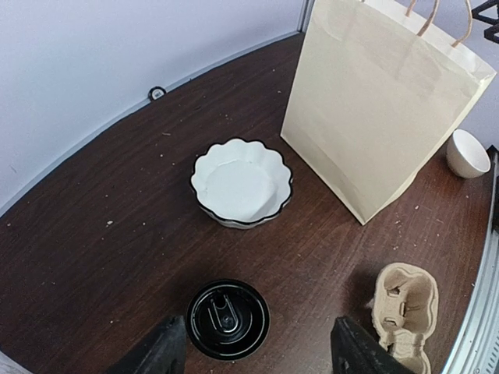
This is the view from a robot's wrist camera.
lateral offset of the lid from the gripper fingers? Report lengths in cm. left: 3.3
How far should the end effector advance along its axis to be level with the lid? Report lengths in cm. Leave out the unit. 11.9
